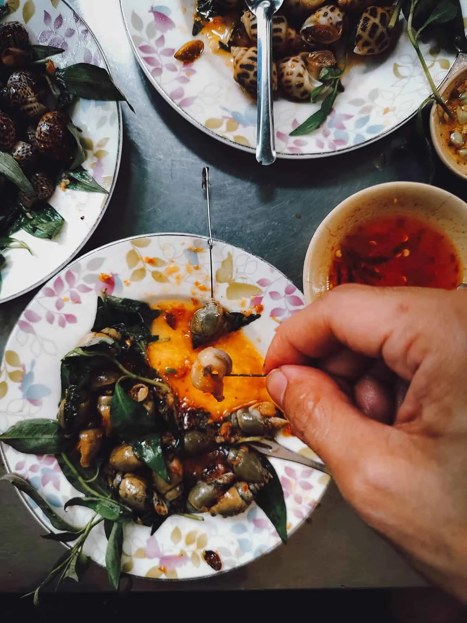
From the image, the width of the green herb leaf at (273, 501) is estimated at 0.6 in.
